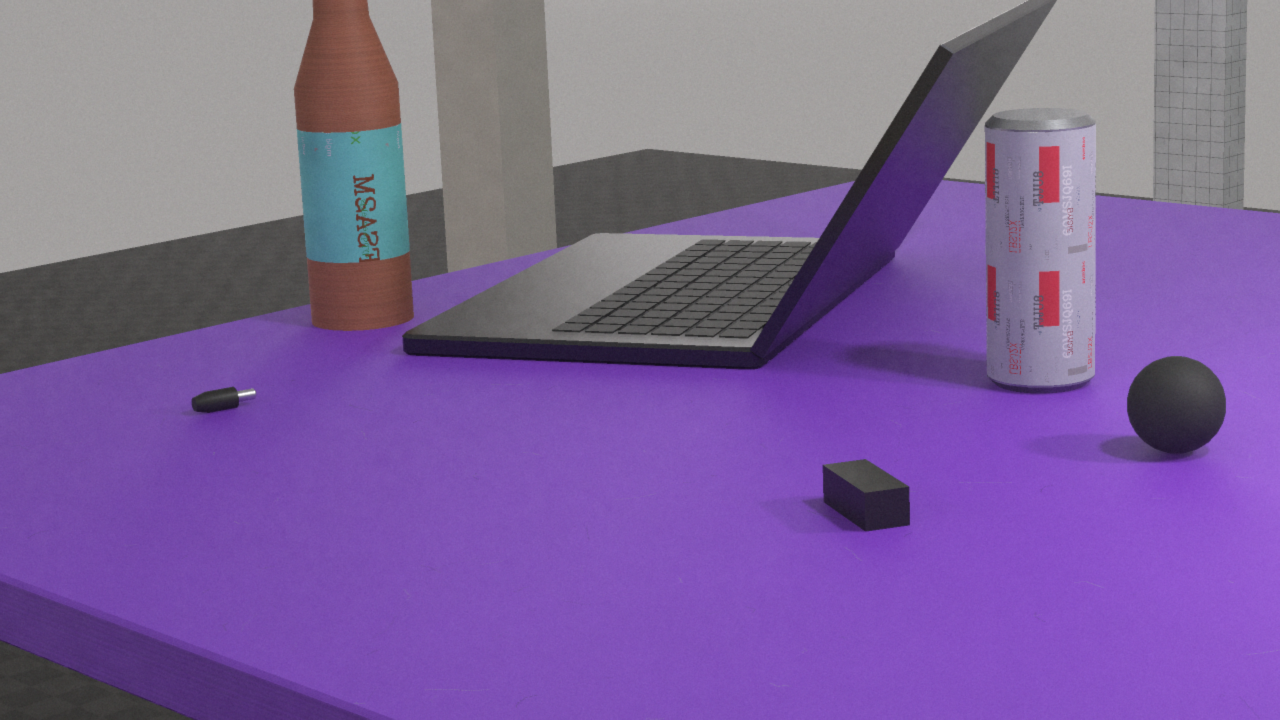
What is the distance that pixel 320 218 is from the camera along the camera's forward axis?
4.358 ft

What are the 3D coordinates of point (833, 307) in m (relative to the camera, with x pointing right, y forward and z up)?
(0.111, 1.335, 0.030)

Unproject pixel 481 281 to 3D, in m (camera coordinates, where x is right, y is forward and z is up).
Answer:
(-0.100, 1.463, 0.050)

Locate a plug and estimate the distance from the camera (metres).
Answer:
(221,399), 1.164 metres

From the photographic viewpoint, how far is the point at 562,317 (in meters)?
1.293

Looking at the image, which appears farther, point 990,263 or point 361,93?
point 361,93

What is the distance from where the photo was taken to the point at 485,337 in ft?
4.111

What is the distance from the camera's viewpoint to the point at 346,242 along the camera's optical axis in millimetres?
1326

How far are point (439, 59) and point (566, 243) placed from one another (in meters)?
3.417

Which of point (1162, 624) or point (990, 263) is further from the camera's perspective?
point (990, 263)

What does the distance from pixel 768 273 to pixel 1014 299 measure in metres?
0.285

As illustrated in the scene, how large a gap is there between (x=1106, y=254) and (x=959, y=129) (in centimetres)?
15.7

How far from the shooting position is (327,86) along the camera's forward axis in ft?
4.290

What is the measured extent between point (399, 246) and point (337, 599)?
19.23 inches

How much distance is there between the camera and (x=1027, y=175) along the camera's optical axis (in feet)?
3.629

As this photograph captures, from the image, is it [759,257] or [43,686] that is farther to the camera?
[43,686]

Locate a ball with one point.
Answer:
[1176,404]

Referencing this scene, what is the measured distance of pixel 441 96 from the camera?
247.9 cm

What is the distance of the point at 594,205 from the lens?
6.428 m
